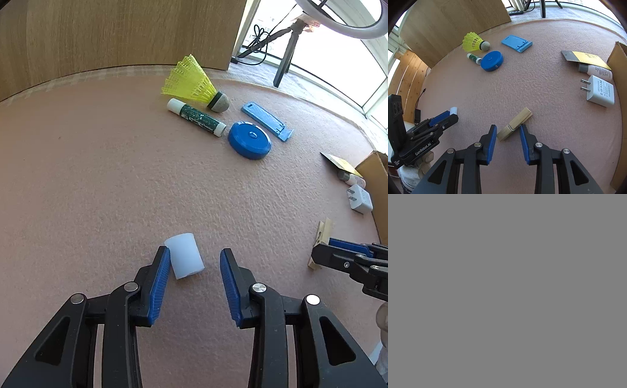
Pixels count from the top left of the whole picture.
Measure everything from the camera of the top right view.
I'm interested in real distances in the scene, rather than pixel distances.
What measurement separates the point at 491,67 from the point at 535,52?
92mm

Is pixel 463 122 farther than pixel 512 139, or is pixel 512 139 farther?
pixel 463 122

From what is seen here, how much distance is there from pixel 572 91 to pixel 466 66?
25.3 centimetres

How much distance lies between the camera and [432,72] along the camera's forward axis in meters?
0.373

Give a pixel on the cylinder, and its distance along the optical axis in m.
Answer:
(453,110), 0.178 m

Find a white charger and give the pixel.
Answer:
[601,91]

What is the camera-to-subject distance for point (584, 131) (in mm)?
90

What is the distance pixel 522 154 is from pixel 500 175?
53 millimetres

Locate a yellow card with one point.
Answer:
[585,57]

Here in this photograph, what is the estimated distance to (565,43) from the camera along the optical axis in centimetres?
13.3

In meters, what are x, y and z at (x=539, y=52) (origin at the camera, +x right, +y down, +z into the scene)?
(0.061, -0.098, 0.149)

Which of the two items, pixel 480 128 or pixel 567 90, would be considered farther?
pixel 480 128

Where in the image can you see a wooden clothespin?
[515,124]

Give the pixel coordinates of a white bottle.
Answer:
[597,69]

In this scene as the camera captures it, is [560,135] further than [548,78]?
No

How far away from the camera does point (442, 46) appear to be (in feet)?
0.955

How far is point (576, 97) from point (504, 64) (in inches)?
5.52

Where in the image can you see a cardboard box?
[618, 62]

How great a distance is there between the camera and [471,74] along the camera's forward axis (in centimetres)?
20.0

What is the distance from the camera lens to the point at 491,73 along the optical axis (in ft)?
0.577

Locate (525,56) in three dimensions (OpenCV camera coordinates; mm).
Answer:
(33, -91, 158)

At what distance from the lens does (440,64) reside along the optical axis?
13.52 inches

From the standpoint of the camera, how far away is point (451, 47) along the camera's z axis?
1.014 ft
